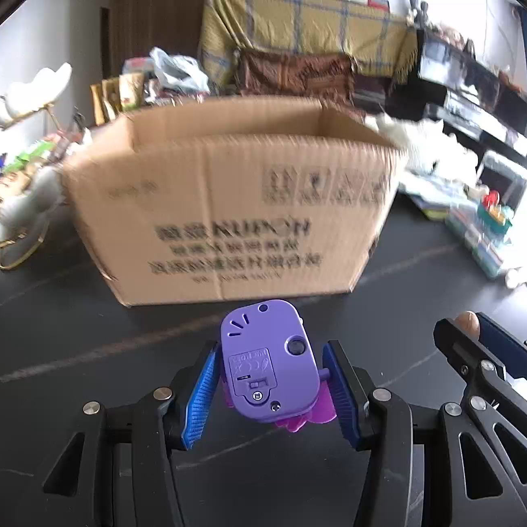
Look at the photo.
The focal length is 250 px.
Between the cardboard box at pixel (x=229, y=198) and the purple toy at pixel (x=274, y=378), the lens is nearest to the purple toy.
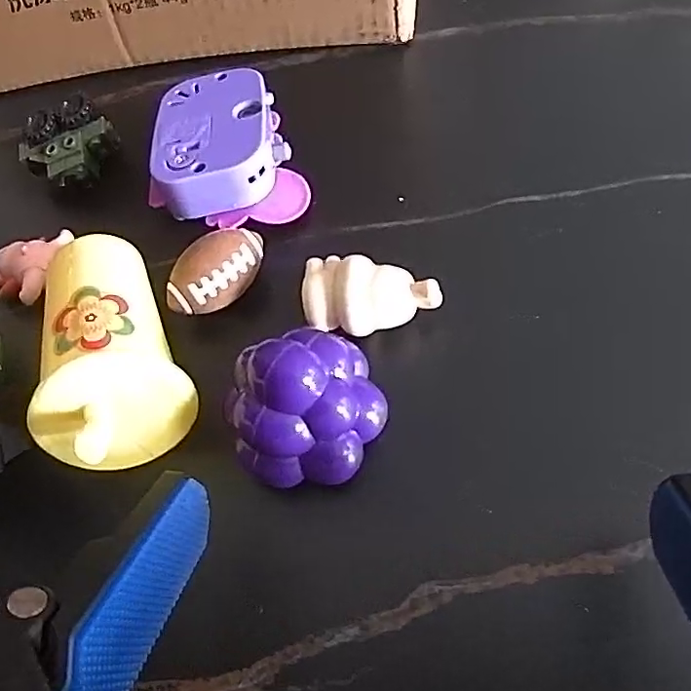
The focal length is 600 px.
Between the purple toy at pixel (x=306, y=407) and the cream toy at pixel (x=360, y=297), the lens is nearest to the purple toy.
